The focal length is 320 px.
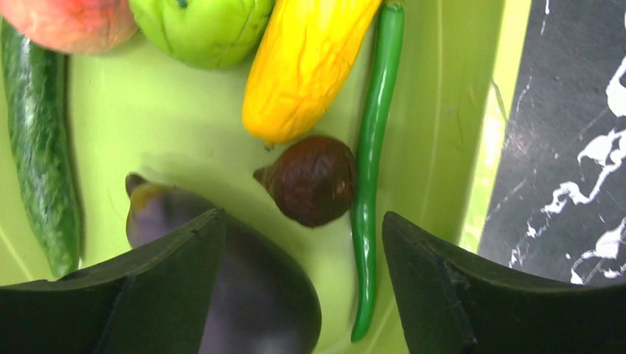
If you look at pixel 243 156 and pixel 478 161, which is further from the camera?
pixel 243 156

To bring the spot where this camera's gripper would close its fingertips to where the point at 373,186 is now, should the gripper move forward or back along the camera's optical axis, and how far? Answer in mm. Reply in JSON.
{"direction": "forward", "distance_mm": 40}

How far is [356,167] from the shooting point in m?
0.190

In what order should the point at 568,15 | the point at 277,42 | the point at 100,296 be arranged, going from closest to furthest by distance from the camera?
the point at 100,296
the point at 277,42
the point at 568,15

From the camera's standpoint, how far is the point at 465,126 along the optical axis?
12.7 centimetres

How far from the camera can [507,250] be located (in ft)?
0.664

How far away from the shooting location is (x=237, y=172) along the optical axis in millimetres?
208

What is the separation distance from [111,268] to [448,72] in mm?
147

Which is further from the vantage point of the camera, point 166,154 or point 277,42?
point 166,154

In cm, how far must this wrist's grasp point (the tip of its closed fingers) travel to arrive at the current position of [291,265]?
4.4

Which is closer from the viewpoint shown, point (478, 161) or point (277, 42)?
point (478, 161)

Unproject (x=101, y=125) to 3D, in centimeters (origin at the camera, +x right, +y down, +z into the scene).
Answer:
(-13.7, -3.6, 21.1)

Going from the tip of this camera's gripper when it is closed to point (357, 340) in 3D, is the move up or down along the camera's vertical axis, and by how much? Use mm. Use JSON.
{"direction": "down", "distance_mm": 92}

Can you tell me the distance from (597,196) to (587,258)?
0.041 m

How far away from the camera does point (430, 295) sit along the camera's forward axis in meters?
0.093

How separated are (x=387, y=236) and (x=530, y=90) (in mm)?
124

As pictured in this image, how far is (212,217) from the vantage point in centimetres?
13.4

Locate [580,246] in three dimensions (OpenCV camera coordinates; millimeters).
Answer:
(170, 41, 196)

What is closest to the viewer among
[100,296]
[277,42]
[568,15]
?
[100,296]

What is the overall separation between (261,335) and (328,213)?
0.069m

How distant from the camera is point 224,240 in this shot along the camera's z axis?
150mm

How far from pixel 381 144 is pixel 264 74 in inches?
3.04

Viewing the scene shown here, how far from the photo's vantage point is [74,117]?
0.211 m

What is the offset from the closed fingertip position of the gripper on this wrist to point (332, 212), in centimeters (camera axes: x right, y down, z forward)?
(1.6, -0.1, 1.8)

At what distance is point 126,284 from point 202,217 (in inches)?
2.46

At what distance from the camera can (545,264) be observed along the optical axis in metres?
0.201

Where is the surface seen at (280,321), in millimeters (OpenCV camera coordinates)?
(-13, 71, 158)
